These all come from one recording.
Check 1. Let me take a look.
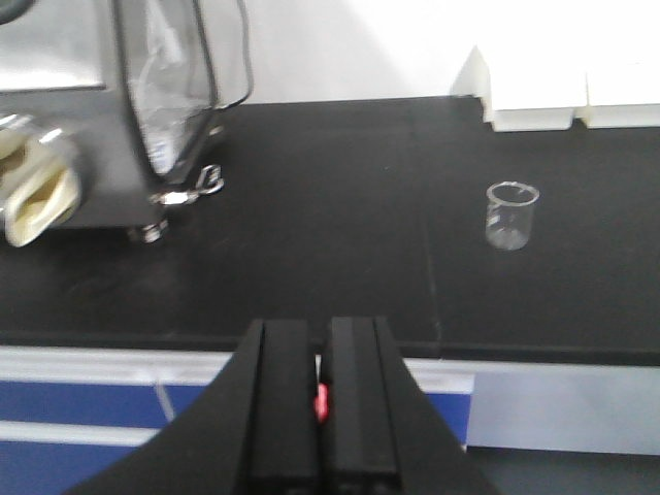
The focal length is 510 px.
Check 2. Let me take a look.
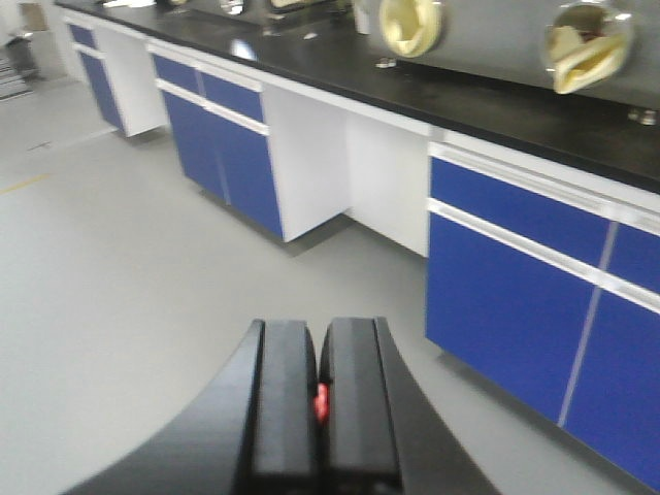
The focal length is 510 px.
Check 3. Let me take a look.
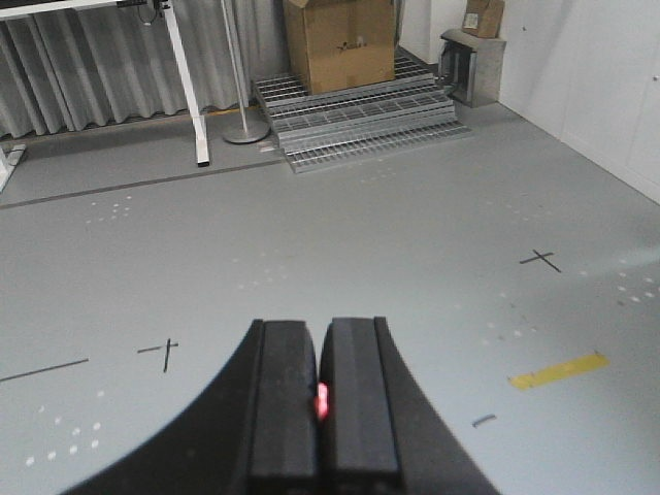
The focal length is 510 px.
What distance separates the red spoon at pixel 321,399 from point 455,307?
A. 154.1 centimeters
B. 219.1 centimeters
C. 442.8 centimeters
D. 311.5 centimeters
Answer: A
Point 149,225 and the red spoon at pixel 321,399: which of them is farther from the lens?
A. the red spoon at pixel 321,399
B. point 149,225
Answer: B
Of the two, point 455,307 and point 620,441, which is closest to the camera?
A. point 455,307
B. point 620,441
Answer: B
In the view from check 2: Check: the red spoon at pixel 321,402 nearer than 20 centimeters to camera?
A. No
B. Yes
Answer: B
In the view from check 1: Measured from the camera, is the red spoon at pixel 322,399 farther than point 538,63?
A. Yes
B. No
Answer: B
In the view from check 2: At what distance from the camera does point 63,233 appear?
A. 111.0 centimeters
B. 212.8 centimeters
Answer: B
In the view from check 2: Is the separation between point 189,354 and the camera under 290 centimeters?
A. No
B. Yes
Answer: B
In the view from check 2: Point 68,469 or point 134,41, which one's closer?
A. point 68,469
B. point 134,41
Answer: A
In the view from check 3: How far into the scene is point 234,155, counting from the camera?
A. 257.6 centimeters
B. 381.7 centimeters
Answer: A
